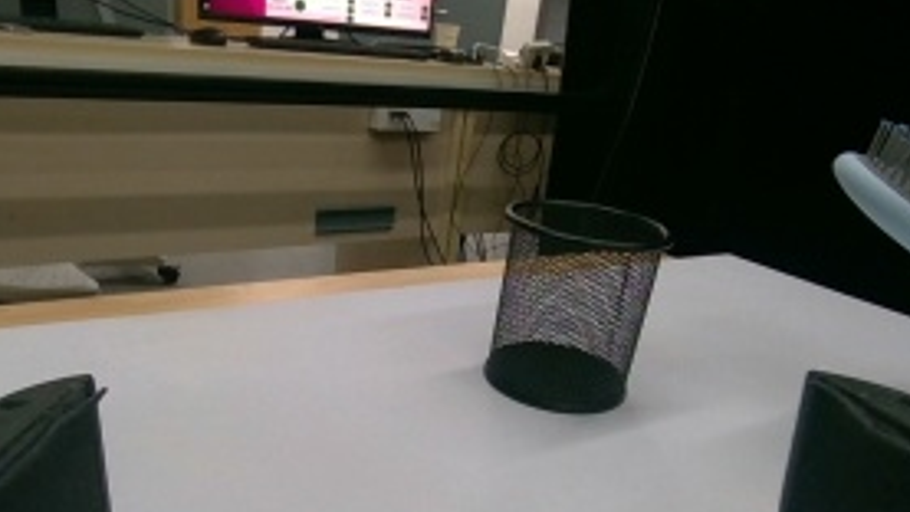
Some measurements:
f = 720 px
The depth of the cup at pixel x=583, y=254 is 352 mm.
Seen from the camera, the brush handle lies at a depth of 335 mm.
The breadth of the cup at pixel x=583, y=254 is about 74 mm.
